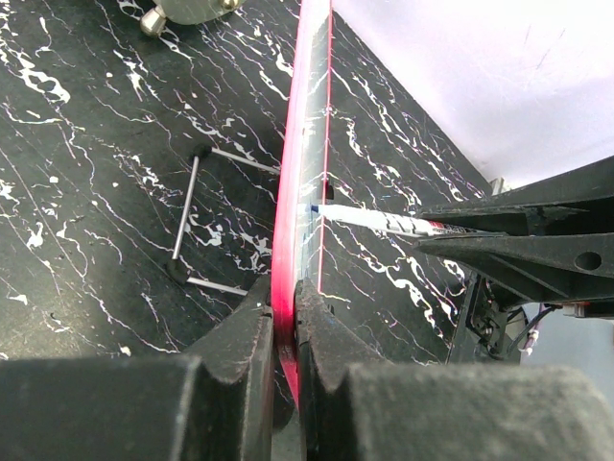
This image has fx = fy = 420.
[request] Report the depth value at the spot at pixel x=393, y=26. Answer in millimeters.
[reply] approx. 747 millimeters
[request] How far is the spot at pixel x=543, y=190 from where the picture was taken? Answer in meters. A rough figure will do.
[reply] approx. 0.20 meters
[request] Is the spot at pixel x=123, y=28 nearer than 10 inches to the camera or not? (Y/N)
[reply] N
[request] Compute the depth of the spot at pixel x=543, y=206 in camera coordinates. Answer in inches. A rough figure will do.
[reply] approx. 8 inches
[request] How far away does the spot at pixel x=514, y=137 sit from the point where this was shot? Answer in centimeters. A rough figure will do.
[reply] approx. 78 centimeters
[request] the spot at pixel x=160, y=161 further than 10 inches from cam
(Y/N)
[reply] Y
